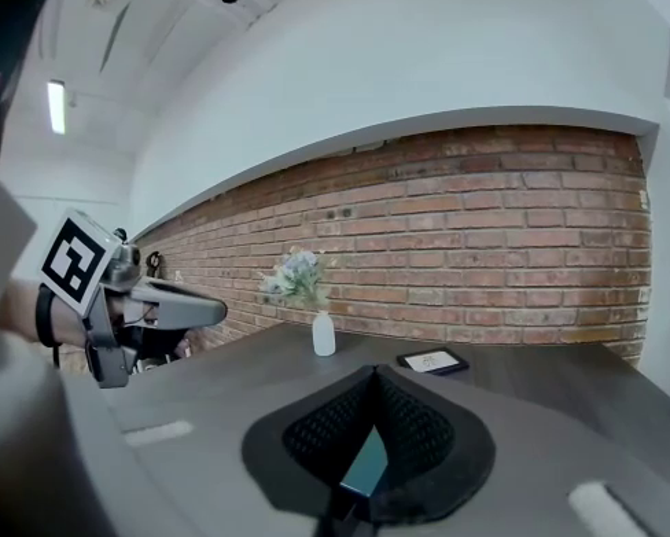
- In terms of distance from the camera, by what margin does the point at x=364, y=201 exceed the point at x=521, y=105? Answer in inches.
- 15.5 inches
